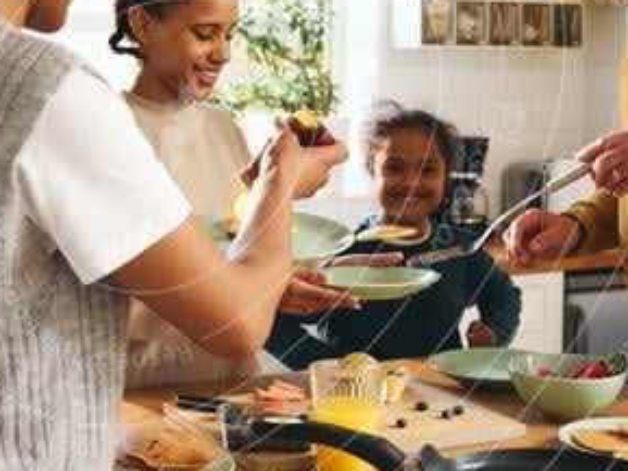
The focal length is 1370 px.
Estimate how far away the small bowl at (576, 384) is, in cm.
167.8
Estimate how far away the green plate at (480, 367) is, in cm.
188.2
